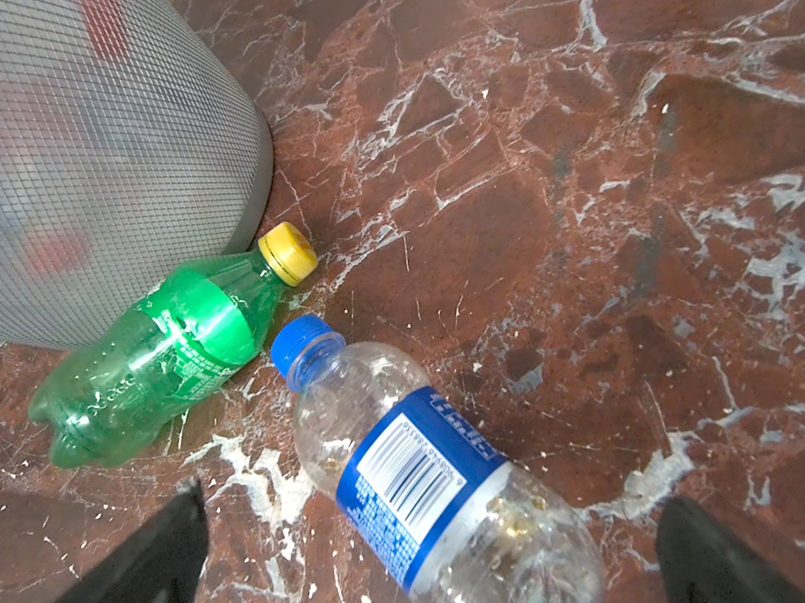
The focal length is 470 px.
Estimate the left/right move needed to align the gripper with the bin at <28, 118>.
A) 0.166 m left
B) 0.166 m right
A
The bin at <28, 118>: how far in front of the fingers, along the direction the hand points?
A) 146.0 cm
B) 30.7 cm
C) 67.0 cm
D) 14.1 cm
D
